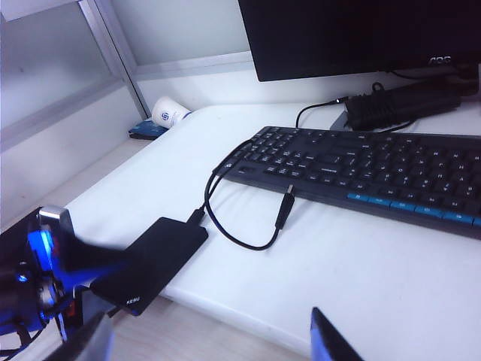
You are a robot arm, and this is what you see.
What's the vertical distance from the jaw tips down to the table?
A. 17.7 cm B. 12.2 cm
A.

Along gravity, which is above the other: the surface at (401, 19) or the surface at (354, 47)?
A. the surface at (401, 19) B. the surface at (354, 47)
A.

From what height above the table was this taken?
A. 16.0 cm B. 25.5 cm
B.

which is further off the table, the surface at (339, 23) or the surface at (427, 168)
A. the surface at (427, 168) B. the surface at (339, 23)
B.

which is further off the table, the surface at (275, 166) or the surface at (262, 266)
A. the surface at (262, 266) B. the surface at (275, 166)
B.

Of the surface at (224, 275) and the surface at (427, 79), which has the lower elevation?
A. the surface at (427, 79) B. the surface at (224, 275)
B.

